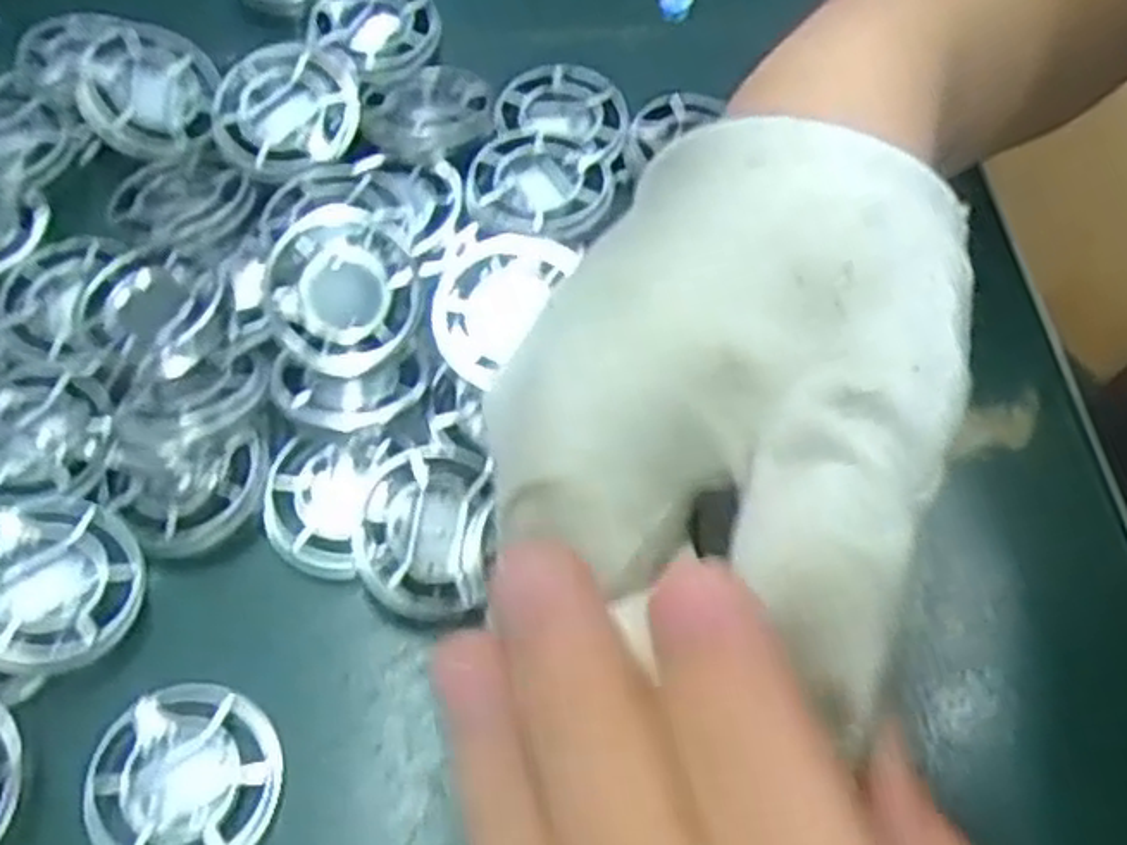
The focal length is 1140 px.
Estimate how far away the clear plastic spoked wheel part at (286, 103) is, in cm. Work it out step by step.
Edges: (212, 111), (360, 111)
True size ≈ 4.2 cm
Apparent size = 360 − 212 = 148 px
Distance from the camera = focal length × true size / apparent size = 1140 × 4.2 / 148 = 32.4 cm
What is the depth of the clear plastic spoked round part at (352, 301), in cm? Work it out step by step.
Edges: (340, 204), (340, 377)
True size ≈ 4.4 cm
Apparent size = 377 − 204 = 173 px
Distance from the camera = focal length × true size / apparent size = 1140 × 4.4 / 173 = 29.0 cm
